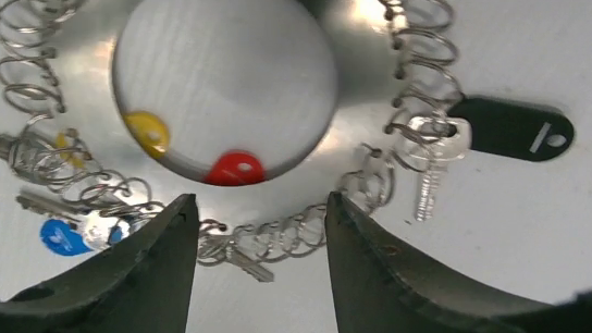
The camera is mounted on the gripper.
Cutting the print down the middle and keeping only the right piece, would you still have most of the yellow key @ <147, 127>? No.
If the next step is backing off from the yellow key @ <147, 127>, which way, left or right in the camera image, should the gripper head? Right.
